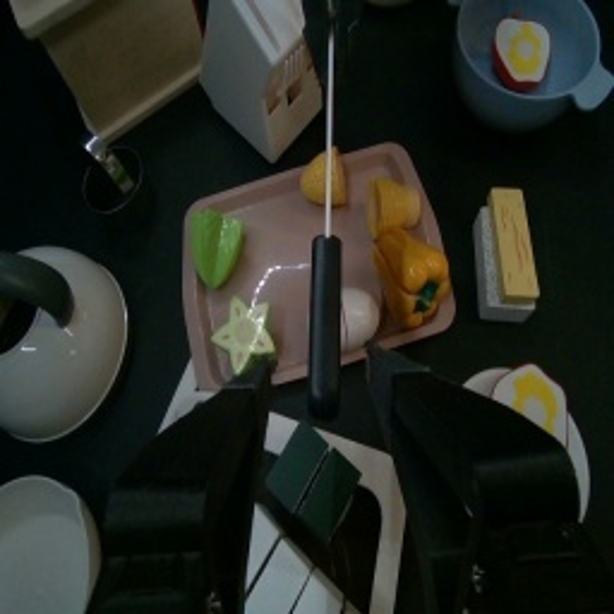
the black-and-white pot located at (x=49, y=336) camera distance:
10.3 inches.
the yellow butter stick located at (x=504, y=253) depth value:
10.7 inches.
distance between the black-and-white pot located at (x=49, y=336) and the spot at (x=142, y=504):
9.5 inches.
